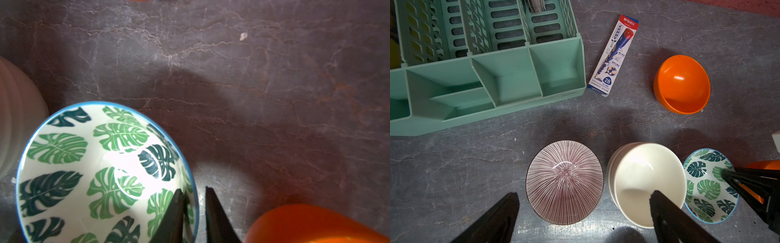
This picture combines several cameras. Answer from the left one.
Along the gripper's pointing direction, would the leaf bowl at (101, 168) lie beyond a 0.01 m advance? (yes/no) Yes.
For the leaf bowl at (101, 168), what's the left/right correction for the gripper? 0.086 m left.
